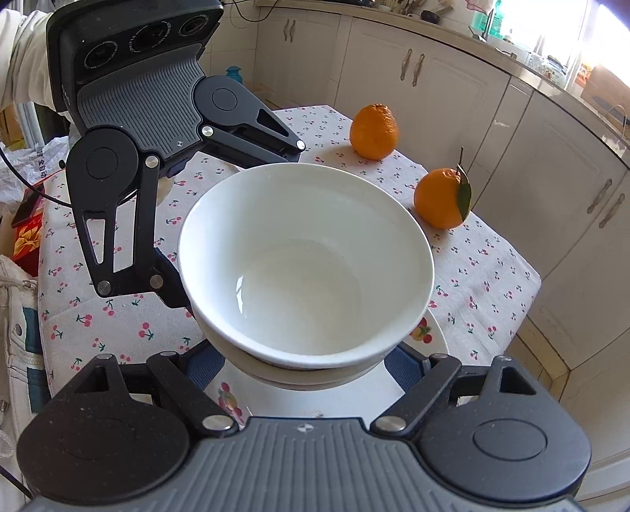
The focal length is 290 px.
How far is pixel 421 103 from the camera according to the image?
0.924 metres

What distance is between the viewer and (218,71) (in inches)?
60.46

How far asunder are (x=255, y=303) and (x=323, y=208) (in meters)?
0.059

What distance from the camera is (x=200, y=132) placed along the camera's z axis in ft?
0.491

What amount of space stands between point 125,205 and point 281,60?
5.312 ft

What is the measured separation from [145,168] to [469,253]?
15.02 inches

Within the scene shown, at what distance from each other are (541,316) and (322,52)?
1.534 meters

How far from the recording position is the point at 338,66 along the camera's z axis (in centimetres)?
114.3

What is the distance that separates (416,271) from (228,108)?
14.6cm

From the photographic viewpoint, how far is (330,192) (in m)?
0.146

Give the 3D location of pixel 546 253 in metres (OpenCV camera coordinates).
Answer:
(0.819, -0.058, 0.747)

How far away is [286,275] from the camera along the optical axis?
14.5 cm

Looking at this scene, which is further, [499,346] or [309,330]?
[499,346]

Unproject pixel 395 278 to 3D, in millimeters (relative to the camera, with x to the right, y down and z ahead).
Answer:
(40, 3, 126)

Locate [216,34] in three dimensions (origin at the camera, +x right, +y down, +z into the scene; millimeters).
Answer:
(-553, -1468, 1324)

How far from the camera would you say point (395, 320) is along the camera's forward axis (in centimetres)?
11.0

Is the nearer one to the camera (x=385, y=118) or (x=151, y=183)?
(x=151, y=183)

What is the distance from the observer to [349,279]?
14.6cm

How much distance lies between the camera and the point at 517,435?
0.044 metres

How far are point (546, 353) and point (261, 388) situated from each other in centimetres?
118.9

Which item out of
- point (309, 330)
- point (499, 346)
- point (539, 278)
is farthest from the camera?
point (539, 278)

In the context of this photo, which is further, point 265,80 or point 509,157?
point 265,80

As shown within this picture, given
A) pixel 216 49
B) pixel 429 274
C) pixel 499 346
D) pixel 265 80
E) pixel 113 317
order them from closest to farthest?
pixel 429 274 → pixel 113 317 → pixel 499 346 → pixel 216 49 → pixel 265 80
